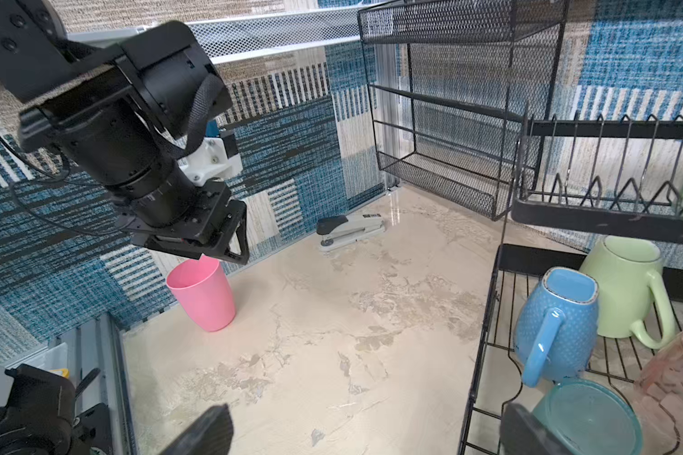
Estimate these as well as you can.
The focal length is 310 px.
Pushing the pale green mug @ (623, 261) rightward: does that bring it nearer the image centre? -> no
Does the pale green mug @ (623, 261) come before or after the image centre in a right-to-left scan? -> before
